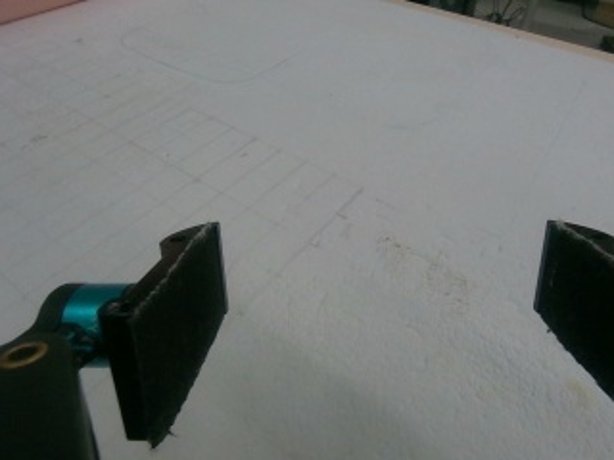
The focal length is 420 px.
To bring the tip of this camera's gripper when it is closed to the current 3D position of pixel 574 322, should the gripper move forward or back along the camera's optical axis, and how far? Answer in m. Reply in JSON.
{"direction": "back", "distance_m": 0.028}

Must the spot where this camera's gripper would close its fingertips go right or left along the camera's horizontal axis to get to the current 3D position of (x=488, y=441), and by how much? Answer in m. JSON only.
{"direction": "right", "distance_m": 0.045}

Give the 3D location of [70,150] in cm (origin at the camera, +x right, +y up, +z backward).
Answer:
(-13.9, 4.7, -25.5)

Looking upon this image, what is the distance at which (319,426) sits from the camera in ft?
0.47

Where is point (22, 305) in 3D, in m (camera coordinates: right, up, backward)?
(-0.118, -0.032, -0.181)

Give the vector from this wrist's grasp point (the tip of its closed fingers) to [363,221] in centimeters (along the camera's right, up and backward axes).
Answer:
(1.2, 1.1, -9.8)

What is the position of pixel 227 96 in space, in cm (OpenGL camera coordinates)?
(-5.5, 9.3, -29.6)

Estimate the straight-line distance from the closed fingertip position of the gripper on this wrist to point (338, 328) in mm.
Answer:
66

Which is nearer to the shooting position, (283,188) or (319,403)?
(319,403)

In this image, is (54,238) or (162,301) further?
(54,238)

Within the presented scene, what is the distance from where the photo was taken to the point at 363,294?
0.18m

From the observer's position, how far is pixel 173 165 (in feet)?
0.80

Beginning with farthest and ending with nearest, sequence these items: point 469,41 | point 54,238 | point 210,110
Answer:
point 469,41, point 210,110, point 54,238

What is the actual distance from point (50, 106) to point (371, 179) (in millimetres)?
222

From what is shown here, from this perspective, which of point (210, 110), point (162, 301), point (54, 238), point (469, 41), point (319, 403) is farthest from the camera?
point (469, 41)

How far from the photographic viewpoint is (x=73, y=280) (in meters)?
0.19

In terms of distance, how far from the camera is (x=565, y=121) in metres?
0.27

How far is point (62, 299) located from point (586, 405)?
0.17 meters

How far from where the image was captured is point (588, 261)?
0.08 m

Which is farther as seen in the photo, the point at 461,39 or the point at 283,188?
the point at 461,39

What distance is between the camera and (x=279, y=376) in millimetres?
156

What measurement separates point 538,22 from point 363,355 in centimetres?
240.3

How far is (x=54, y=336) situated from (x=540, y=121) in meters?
0.30

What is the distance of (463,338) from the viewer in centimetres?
16.3

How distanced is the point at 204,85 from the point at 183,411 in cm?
23.3

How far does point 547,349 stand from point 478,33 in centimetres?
31.7

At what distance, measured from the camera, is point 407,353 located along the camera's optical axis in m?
0.16
